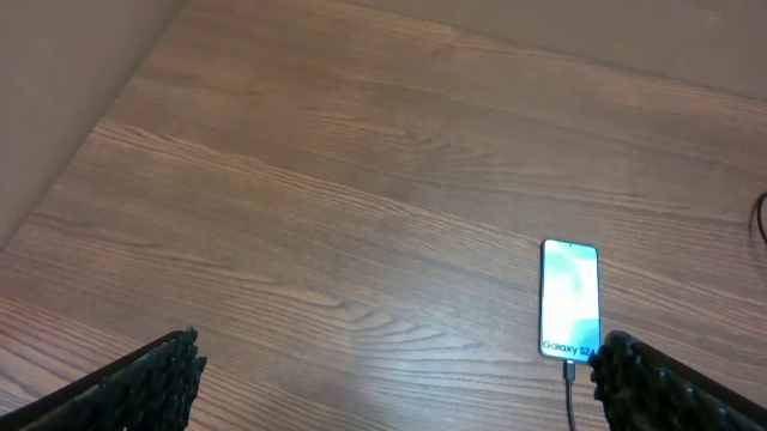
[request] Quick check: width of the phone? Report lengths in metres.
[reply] 0.078 m.
